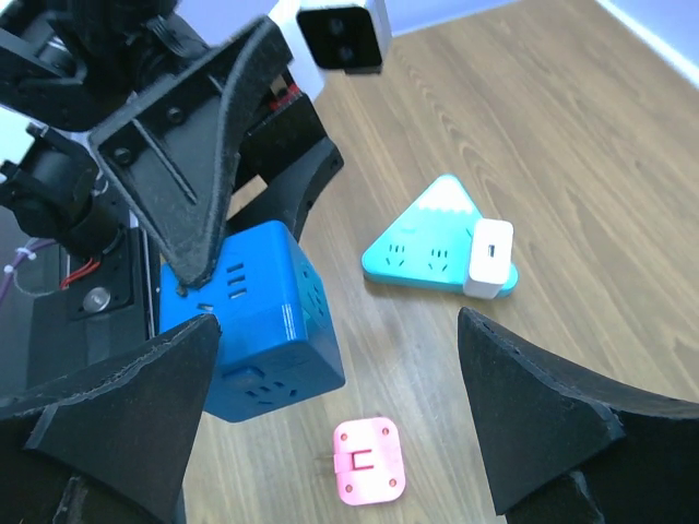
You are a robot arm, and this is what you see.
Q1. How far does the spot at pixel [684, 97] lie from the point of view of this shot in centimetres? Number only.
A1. 53.4

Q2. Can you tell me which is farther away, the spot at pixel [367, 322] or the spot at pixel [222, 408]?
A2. spot at pixel [367, 322]

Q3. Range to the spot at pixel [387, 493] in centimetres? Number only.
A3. 34.0

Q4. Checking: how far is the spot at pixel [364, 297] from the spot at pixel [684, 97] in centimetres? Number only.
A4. 47.9

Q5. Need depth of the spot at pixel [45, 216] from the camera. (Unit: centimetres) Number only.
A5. 40.3

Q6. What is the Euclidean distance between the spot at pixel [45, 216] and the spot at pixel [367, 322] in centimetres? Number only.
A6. 32.3

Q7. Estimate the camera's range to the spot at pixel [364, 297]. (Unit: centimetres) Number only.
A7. 44.4

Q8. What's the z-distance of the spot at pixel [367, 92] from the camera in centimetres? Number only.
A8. 59.9

